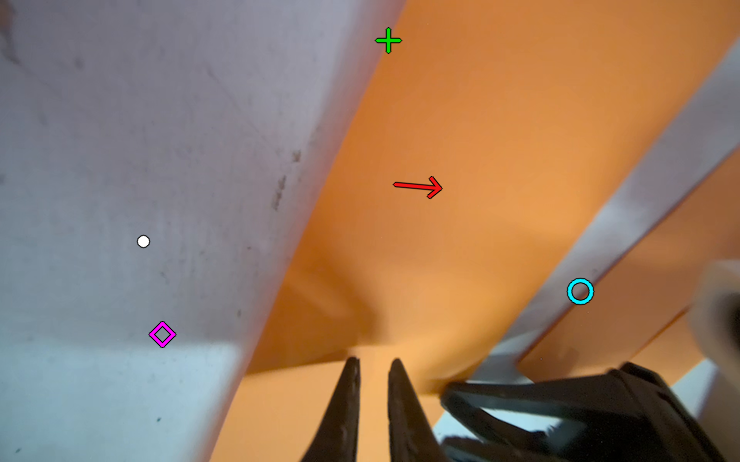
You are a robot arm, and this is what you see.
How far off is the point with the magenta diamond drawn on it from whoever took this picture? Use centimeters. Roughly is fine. approx. 8 centimeters
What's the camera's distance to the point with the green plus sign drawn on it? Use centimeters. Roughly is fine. approx. 6 centimeters
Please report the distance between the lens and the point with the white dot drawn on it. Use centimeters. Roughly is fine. approx. 7 centimeters
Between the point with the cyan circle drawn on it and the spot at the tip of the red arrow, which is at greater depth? the point with the cyan circle drawn on it
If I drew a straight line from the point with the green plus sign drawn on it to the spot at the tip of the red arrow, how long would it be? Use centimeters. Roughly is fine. approx. 4 centimeters
